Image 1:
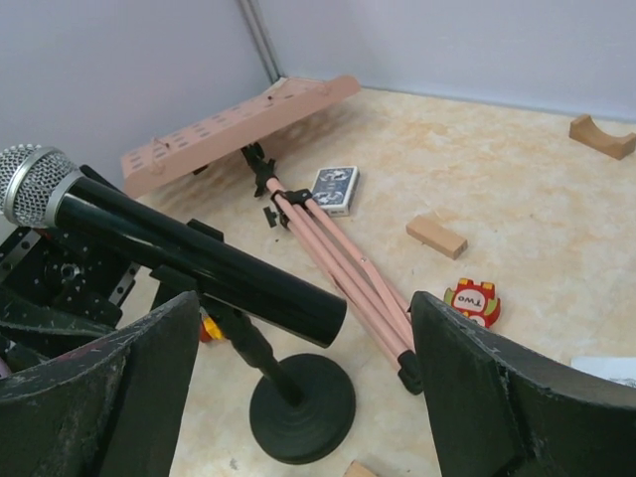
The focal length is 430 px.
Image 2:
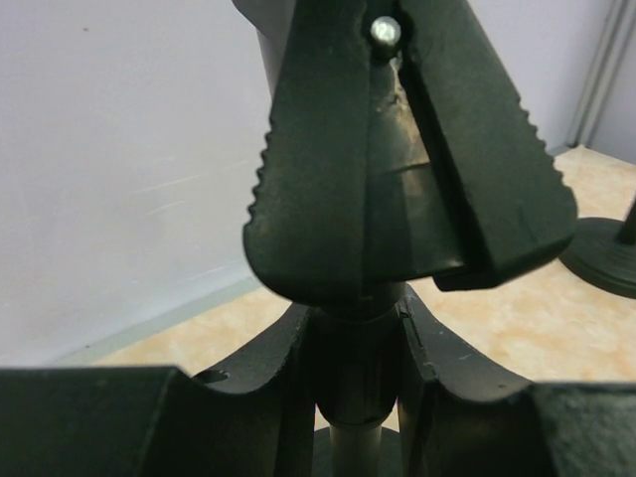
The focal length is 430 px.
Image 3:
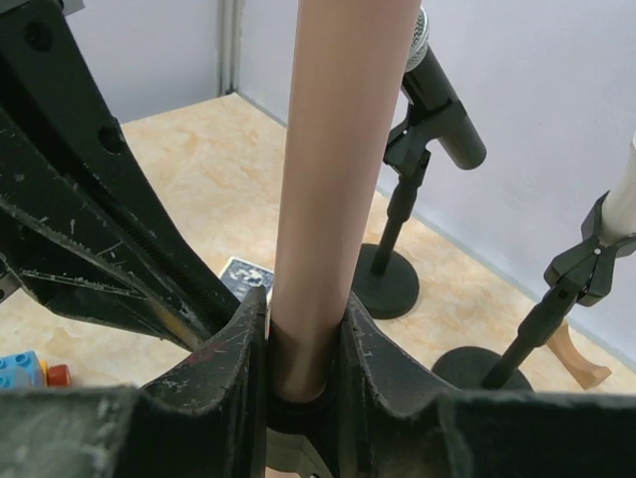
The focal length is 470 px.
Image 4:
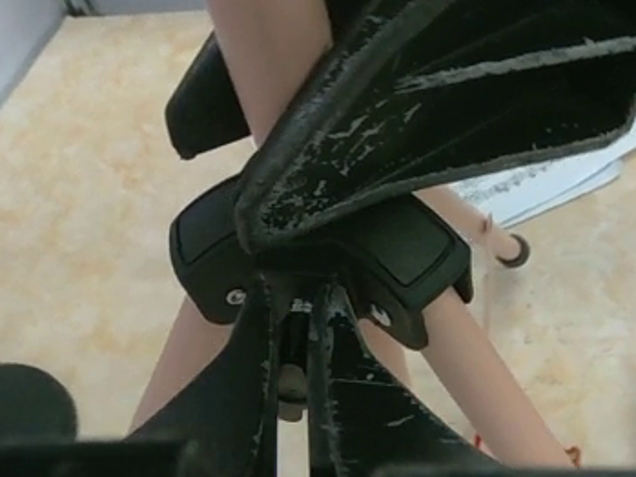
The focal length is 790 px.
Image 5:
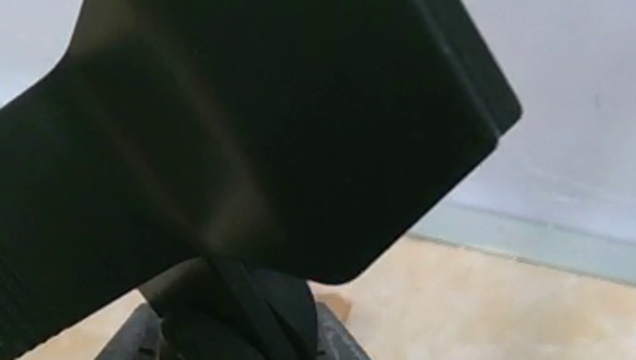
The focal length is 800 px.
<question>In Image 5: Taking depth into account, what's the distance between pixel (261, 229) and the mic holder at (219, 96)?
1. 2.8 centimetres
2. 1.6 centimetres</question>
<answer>2.</answer>
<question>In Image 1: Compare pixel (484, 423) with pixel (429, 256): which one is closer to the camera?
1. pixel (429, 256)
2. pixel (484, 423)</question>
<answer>2.</answer>
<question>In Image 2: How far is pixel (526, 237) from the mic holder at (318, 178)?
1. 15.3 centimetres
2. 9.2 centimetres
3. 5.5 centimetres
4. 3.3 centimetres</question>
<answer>4.</answer>
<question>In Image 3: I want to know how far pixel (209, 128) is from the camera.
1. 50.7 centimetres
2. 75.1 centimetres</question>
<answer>2.</answer>
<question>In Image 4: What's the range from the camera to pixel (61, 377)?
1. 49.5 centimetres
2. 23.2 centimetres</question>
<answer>1.</answer>
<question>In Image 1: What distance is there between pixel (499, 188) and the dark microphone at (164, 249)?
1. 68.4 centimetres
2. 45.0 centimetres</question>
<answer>2.</answer>
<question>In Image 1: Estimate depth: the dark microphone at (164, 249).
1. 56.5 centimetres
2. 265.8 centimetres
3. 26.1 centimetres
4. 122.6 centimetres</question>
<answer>3.</answer>
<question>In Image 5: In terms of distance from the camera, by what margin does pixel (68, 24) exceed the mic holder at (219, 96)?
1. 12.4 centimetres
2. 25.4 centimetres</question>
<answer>2.</answer>
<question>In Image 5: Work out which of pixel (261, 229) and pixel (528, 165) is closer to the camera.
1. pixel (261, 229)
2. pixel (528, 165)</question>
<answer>1.</answer>
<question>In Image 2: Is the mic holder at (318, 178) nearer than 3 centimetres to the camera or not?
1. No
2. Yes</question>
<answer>1.</answer>
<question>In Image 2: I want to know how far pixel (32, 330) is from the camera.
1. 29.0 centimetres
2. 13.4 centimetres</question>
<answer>1.</answer>
